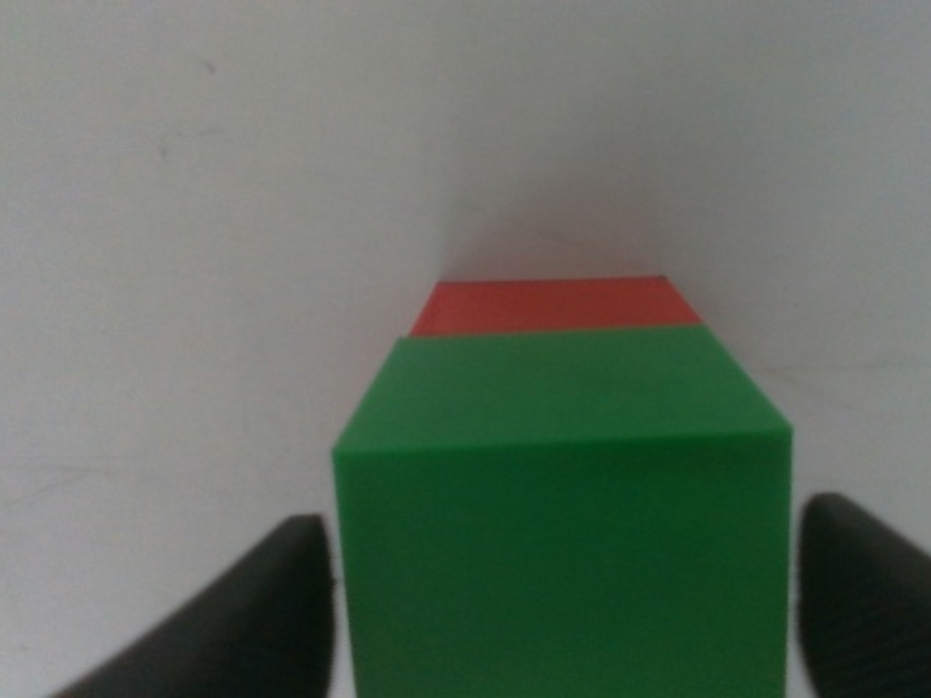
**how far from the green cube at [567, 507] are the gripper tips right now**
1.0 in

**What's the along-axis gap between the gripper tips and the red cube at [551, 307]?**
2.3 in

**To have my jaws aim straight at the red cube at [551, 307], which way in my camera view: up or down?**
up

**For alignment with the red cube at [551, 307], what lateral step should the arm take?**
left by 0.1 in

